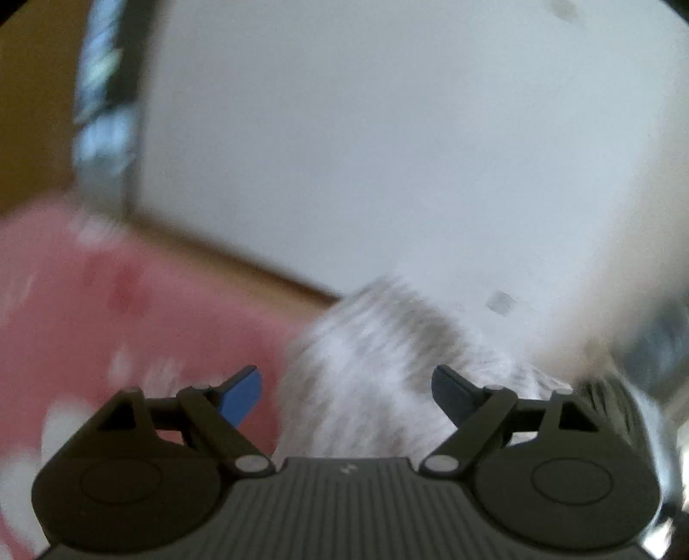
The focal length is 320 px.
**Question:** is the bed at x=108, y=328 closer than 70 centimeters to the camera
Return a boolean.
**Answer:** true

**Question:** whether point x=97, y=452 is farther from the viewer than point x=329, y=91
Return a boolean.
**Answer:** false

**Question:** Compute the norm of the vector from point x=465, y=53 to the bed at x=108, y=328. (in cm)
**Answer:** 114.8 centimeters

